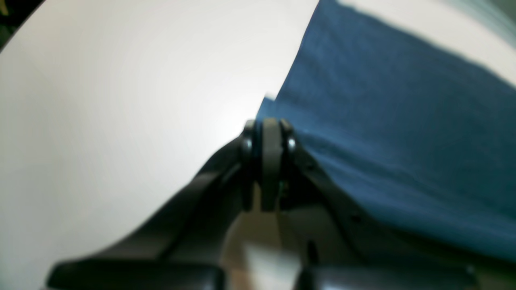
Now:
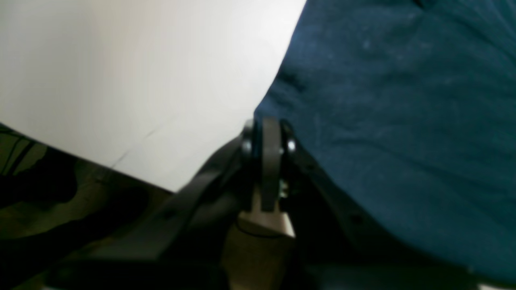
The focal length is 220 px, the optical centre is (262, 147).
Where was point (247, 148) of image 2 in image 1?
on the gripper
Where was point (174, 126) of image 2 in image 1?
out of view
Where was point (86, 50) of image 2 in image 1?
out of view
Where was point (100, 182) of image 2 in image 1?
out of view
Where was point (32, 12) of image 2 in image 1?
out of view
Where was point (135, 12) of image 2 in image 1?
out of view
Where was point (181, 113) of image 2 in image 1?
out of view
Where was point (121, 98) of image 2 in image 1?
out of view
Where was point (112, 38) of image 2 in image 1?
out of view
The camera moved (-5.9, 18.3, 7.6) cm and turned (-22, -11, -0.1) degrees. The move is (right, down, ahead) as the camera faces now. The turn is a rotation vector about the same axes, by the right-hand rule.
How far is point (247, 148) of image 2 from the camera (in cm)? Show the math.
Same point in image 1: it moves with the camera, so can't triangulate
Depth by eye ≈ 9.9 cm
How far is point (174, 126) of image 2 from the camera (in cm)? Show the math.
Same point in image 1: out of view, so can't triangulate
Depth by eye ≈ 14.7 cm
